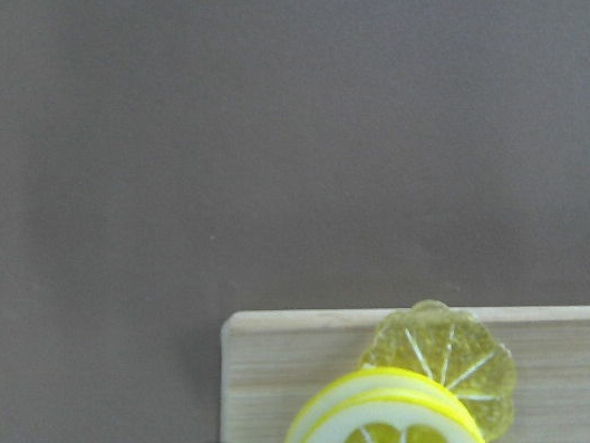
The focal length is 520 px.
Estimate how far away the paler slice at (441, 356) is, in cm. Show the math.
Real size ~ 4.6 cm
Edge pixels: (381, 322), (513, 398)
Apparent size = sqrt((513 - 381)**2 + (398 - 322)**2) = 152 px
Depth = focal length * real size / apparent size = 520 * 4.6 / 152 = 15.7 cm
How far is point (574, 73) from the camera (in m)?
0.185
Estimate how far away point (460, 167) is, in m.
0.181
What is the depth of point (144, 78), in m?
0.181
